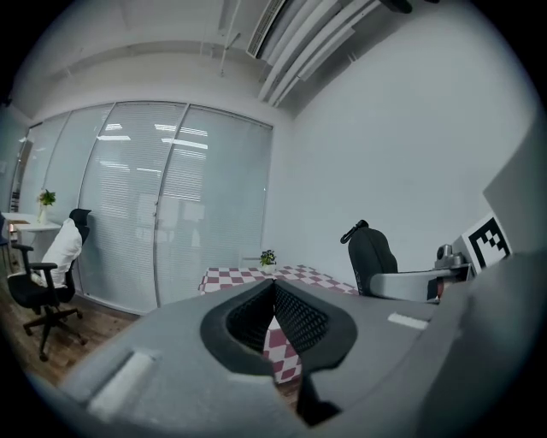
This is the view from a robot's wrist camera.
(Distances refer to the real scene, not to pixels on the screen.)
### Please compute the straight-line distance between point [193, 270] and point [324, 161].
Approx. 61.8 inches.

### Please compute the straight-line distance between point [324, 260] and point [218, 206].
Approx. 41.7 inches.

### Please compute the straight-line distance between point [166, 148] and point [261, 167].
Approx. 40.5 inches.

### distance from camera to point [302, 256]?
Approx. 43.7 inches.

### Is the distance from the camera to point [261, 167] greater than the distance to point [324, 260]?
Yep.

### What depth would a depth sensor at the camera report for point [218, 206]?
Approx. 47.6 inches.

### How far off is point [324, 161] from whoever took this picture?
Approx. 40.0 inches.

